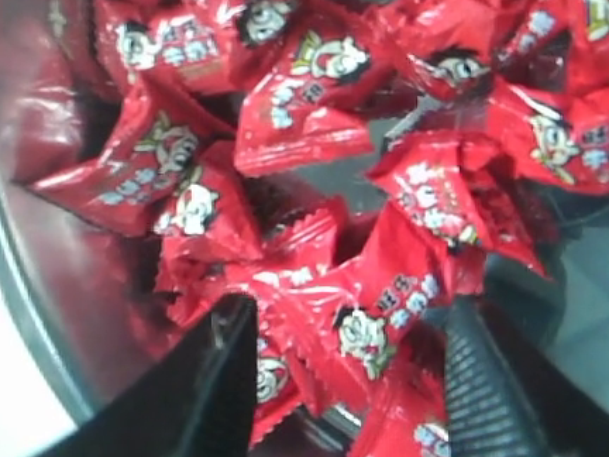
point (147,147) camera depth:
14.7 centimetres.
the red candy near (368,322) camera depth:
14.3 centimetres.
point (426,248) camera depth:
14.7 centimetres.
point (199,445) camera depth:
8.4 centimetres.
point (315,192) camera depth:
16.6 centimetres.
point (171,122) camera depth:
14.9 centimetres.
